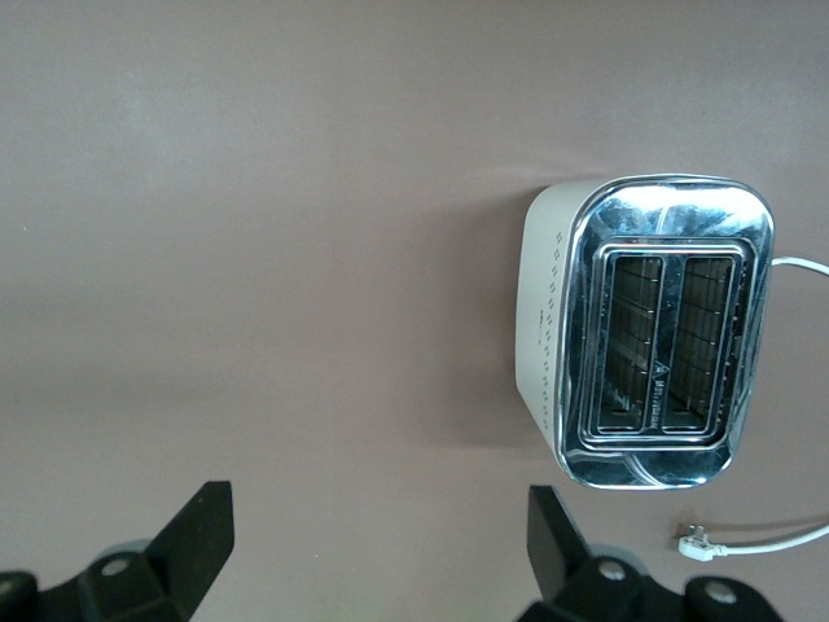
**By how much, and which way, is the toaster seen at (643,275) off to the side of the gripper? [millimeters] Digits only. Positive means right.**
+186

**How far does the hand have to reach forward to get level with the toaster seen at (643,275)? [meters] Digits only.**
0.225

